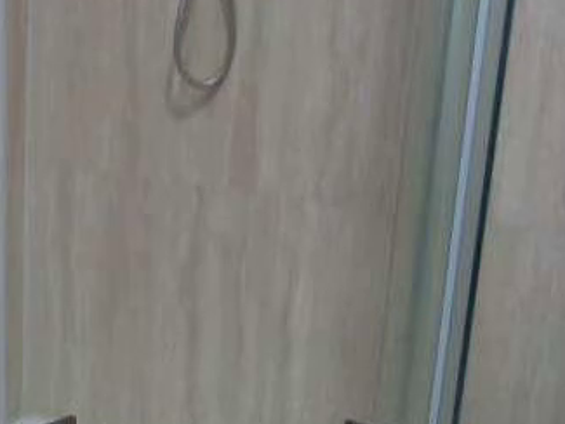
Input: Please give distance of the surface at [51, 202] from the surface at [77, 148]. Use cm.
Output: About 10.5 centimeters
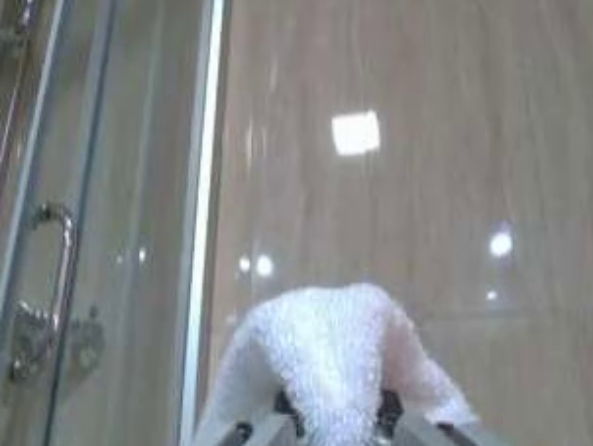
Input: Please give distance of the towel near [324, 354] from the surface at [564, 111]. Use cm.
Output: About 105.7 centimeters
